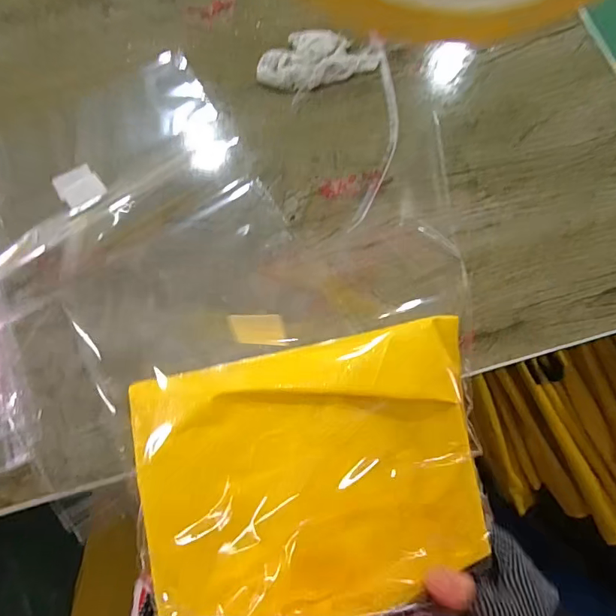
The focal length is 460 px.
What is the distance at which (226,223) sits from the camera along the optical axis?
0.454 m

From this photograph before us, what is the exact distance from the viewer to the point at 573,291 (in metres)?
0.441

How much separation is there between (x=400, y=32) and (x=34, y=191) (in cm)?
44.9

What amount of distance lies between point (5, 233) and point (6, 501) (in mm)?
249

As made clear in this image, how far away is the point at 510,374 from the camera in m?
0.721

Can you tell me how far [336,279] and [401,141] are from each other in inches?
6.84

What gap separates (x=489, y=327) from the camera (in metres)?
0.428

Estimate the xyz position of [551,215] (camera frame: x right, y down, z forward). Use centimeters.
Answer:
(24.7, -9.4, 46.4)

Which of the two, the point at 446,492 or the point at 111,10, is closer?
the point at 446,492

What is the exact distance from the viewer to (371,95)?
0.505m

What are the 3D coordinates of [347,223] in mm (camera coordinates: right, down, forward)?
(40, -85, 458)

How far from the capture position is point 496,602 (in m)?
0.296

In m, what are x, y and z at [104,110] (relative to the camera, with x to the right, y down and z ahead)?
(-0.223, -0.216, 0.498)

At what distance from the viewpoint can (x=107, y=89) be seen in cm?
50.7

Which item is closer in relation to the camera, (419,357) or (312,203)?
(419,357)

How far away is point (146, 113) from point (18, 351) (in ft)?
0.907

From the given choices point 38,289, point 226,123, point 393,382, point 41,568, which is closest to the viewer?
point 393,382

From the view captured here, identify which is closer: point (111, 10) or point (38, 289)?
point (38, 289)

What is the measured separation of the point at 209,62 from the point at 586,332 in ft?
1.593

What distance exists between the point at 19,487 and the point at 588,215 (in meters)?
0.589

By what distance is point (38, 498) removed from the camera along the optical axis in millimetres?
380

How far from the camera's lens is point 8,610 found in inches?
29.98

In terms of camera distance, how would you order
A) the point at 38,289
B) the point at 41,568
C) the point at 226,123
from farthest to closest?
the point at 41,568 > the point at 226,123 > the point at 38,289
